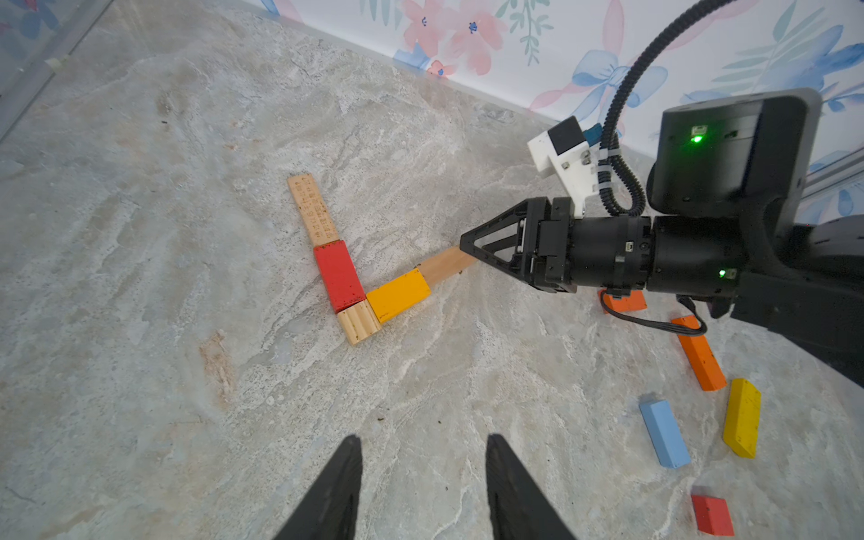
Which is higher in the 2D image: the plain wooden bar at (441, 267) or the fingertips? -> The plain wooden bar at (441, 267) is higher in the 2D image.
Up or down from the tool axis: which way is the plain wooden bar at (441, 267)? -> For pointing at the plain wooden bar at (441, 267), the required vertical shift in the gripper's own frame is down.
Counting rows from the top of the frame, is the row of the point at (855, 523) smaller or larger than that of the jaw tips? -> The row number is larger for the point at (855, 523).
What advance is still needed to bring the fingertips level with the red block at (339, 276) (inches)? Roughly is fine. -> Along the tool axis, the red block at (339, 276) sits beyond the tool tip by 7 in.
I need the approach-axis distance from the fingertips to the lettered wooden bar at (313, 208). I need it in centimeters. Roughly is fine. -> The fingertips would draw even with the lettered wooden bar at (313, 208) after a forward move of 23 cm.
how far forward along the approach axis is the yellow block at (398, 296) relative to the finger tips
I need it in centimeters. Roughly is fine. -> For the fingertips to be even with the yellow block at (398, 296), the arm must advance 19 cm.
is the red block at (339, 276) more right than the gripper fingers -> no
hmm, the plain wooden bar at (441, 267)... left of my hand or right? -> Relative to the gripper, the plain wooden bar at (441, 267) is on the right.
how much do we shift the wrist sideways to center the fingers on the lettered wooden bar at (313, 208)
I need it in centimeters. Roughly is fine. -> Lining my fingers up with the lettered wooden bar at (313, 208) takes a sideways move of 11 cm left.
